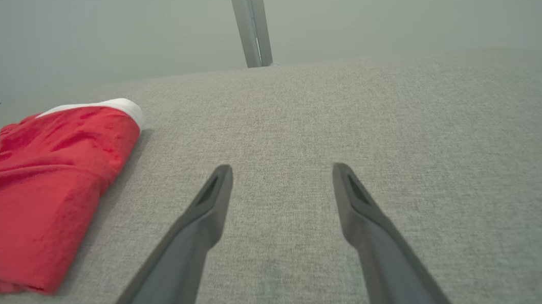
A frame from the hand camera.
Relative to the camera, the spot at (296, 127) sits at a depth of 0.23 m.
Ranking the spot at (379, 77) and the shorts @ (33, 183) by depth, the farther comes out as the spot at (379, 77).
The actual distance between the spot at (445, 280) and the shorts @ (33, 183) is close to 0.26 m.
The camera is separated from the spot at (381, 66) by 0.32 m.
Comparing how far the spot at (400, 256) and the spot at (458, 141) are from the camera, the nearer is the spot at (400, 256).
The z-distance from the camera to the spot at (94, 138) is 0.21 m.
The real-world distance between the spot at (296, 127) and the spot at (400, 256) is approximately 0.18 m.
